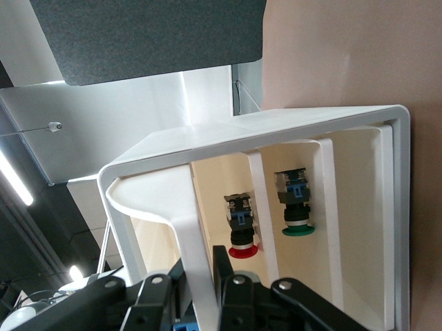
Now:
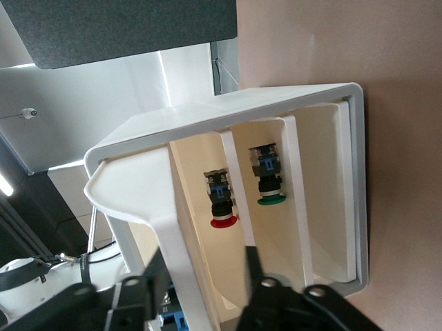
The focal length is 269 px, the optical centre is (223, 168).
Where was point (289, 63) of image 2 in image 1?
[318, 83]
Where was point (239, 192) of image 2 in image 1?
[264, 218]
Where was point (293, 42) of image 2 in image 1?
[324, 62]
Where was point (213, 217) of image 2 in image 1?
[232, 245]
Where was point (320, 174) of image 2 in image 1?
[354, 204]
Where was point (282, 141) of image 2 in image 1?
[315, 165]
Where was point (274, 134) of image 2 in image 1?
[304, 158]
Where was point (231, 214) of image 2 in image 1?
[252, 244]
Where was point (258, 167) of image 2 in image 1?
[285, 193]
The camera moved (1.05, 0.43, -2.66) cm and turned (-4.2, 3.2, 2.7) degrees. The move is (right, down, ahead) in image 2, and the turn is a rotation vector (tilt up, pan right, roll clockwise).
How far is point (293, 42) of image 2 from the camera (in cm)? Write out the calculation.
Match in image 1: (324, 62)
Lens distortion: small
With the camera's turn undone = (324, 62) rotated by (4.2, -3.2, -2.7) degrees = (305, 36)
Shift in x = 305 - 293 = 12 px
Pixels from centre = 305 - 223 = 82 px
Depth = (focal length * move right - pixels from centre * move ahead) / shift = (269 * 1.05 - 82 * (-2.66)) / 12 = (282.45 - (-218.12)) / 12 = 500.57 / 12 = 41.7 cm
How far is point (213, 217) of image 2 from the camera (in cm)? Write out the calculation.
Match in image 1: (232, 245)
Lens distortion: small
With the camera's turn undone = (232, 245) rotated by (4.2, -3.2, -2.7) degrees = (220, 224)
Shift in x = 220 - 213 = 7 px, too small to triangulate
Depth: about 38.0 cm
